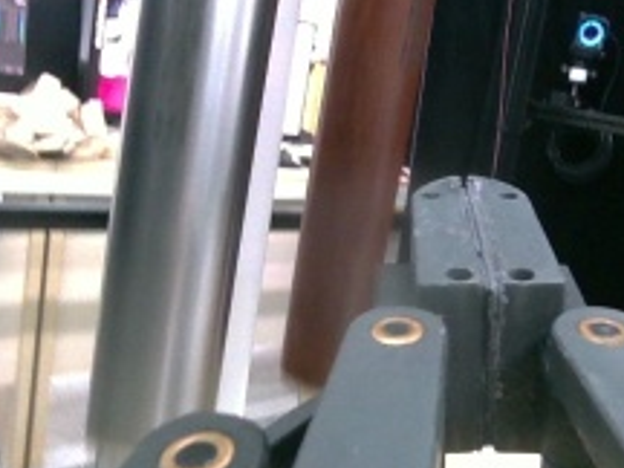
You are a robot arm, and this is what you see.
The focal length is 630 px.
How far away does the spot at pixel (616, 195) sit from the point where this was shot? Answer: Roughly 1.326 m.
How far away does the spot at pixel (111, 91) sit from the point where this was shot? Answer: Roughly 1.646 m.
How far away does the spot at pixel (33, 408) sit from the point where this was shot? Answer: Roughly 1.484 m.
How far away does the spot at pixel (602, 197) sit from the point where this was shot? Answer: Roughly 1.359 m.
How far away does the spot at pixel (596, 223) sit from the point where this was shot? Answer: Roughly 1.374 m.
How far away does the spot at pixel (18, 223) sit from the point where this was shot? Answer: Roughly 0.979 m.
